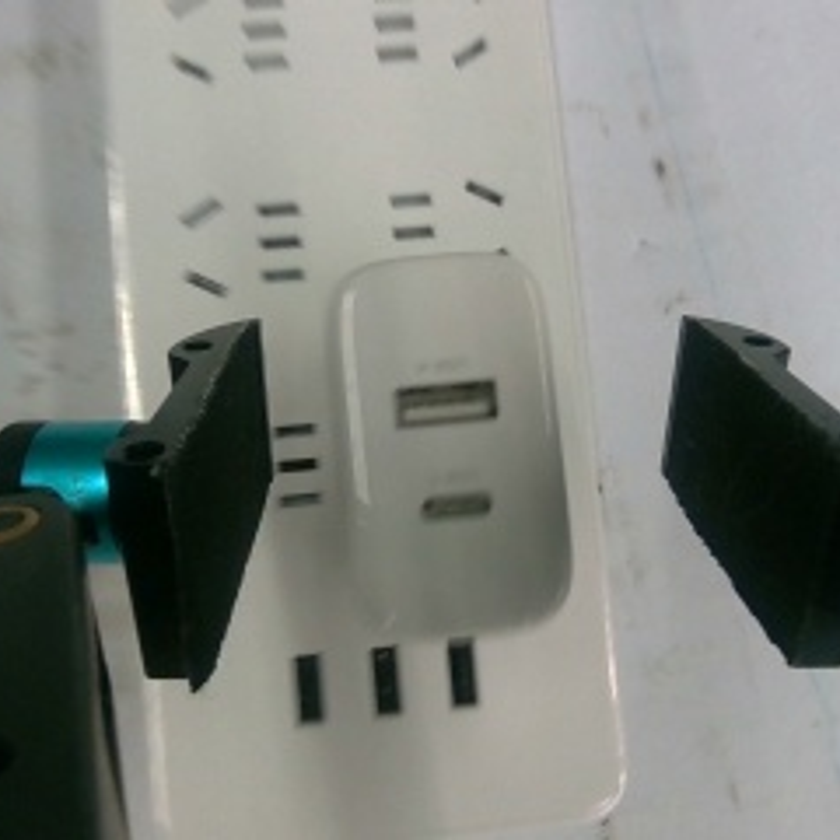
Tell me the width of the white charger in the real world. Approximately 0.039 meters.
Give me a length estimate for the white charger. Approximately 0.069 meters.
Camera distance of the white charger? Approximately 0.138 meters.
